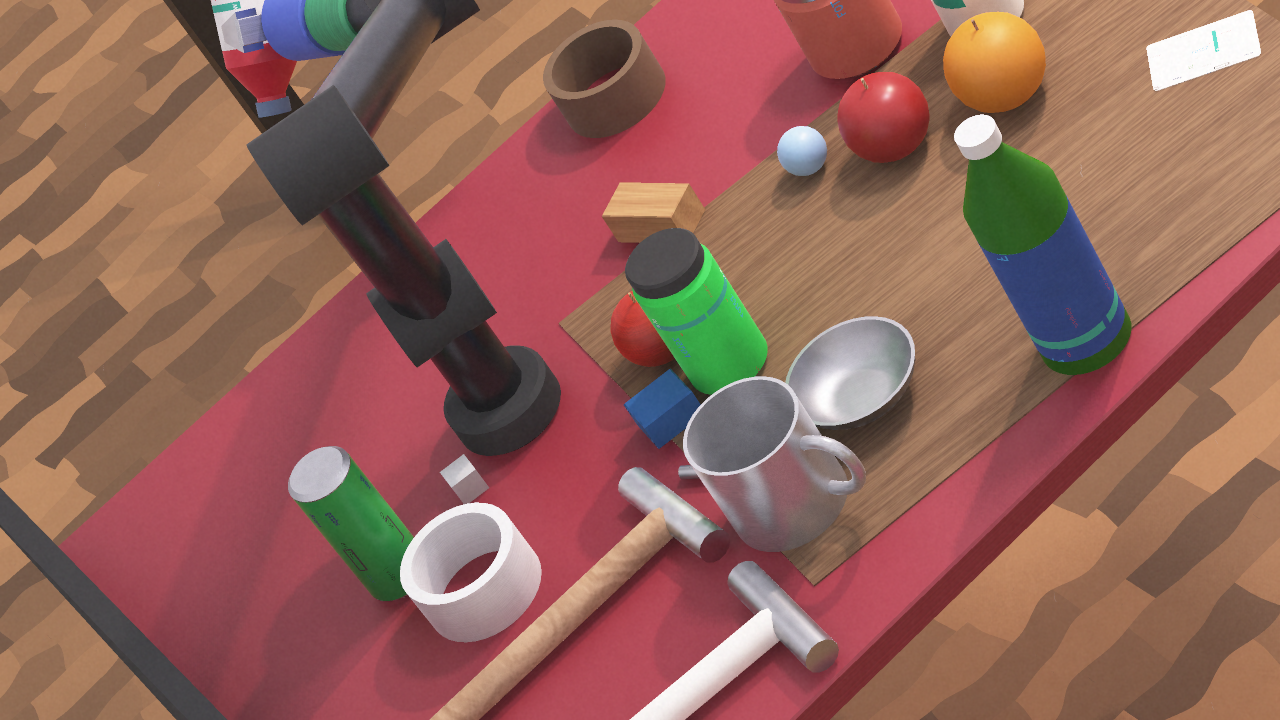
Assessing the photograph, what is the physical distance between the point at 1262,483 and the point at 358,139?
44.59 inches

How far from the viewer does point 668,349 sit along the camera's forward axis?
8.487 ft

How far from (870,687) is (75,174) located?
1.60 m

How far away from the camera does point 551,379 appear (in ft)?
8.65

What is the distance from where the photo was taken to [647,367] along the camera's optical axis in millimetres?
2625

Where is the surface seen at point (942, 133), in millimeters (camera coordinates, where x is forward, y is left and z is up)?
(2652, -239, 179)

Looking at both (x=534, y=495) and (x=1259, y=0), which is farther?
(x=1259, y=0)

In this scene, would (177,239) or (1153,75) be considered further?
(177,239)

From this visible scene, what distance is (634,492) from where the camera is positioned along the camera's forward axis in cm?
250.5

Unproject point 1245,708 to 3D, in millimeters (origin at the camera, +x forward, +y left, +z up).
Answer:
(2952, -532, -306)

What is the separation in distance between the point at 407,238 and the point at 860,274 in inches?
14.37

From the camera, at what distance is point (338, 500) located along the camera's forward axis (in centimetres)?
249.7

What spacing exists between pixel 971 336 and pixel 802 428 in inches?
7.05

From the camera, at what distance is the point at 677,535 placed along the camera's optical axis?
246.2 centimetres

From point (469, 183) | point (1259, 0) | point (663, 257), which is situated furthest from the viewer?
point (1259, 0)

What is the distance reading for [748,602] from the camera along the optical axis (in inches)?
93.89

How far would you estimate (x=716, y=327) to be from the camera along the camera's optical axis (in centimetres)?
251.4
